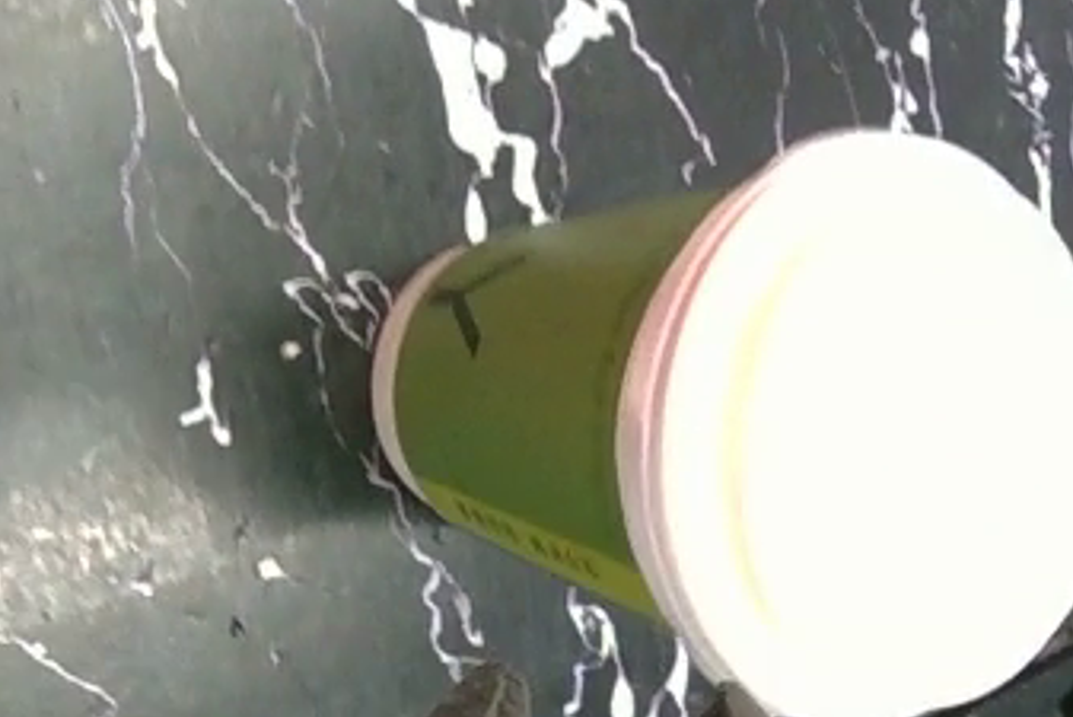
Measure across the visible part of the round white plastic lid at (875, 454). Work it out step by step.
Physical size ≈ 8.4 cm
Opposite edges: (757, 178), (979, 696)
Apparent size = √((979 − 757)² + (696 − 178)²) = 564 px
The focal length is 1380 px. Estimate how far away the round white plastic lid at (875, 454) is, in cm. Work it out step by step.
Depth = focal length × physical size ÷ apparent size = 1380 × 8.4 ÷ 564 = 20.6 cm
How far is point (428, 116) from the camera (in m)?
0.277
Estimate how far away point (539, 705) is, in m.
0.319
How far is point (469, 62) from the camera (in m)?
0.281
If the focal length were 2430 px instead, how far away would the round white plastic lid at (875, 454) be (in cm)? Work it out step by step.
Depth = focal length × physical size ÷ apparent size = 2430 × 8.4 ÷ 564 = 36.2 cm
